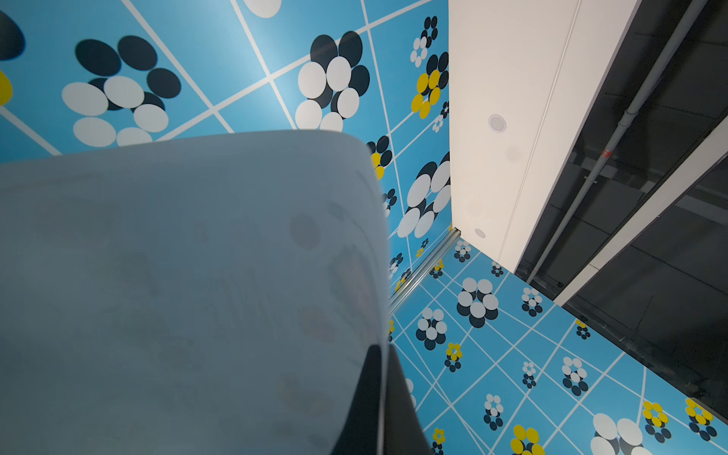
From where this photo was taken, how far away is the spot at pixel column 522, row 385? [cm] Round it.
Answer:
66 centimetres, roughly.
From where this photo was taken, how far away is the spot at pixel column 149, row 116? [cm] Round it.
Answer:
24 centimetres, roughly.
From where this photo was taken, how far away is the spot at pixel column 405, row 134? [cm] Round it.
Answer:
52 centimetres, roughly.
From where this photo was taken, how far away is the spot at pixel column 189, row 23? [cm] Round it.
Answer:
23 centimetres, roughly.
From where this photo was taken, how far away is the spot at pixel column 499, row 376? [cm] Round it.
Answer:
69 centimetres, roughly.
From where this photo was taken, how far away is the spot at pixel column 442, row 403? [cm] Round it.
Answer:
70 centimetres, roughly.
